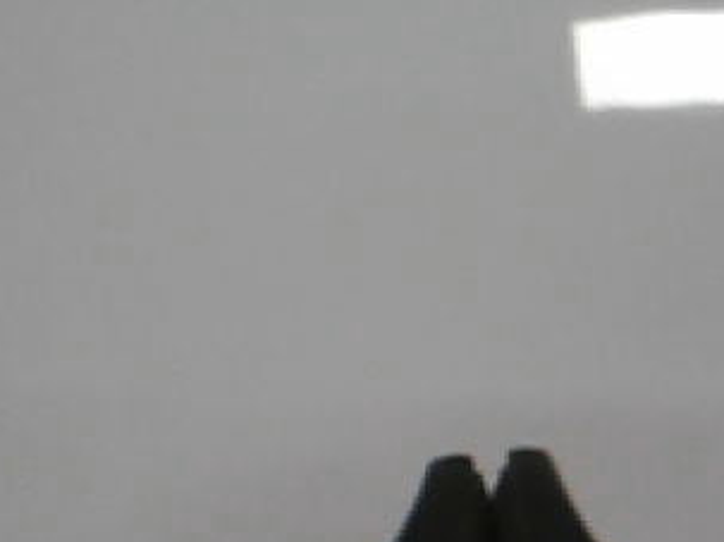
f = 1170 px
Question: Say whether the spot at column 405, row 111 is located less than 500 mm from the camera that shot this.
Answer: yes

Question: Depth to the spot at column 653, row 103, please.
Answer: 207 mm

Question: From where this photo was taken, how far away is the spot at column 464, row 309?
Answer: 209 mm

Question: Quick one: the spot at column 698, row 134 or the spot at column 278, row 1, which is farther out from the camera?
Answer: the spot at column 278, row 1

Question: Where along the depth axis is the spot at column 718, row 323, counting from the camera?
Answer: 192 mm

